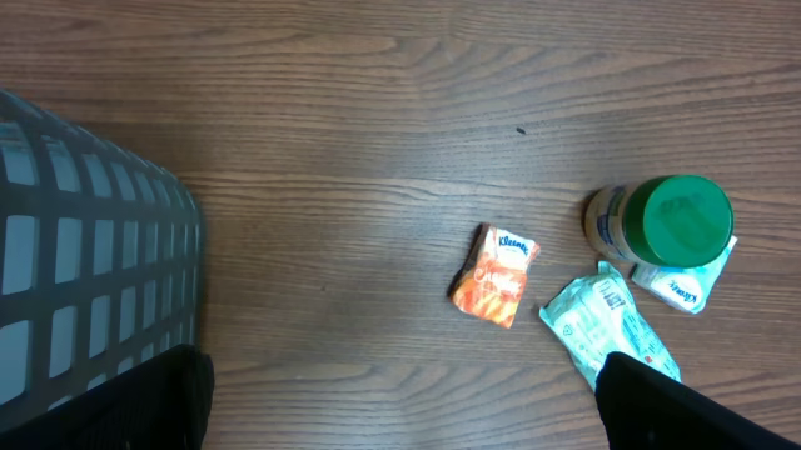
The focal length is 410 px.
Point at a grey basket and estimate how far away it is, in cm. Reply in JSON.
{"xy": [104, 230], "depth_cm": 19.3}
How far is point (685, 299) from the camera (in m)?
0.337
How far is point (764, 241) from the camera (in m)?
0.367
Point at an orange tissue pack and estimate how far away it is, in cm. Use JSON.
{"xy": [493, 275], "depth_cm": 32.6}
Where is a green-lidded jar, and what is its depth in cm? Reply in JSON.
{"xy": [660, 219], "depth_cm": 27.7}
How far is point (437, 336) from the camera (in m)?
0.356
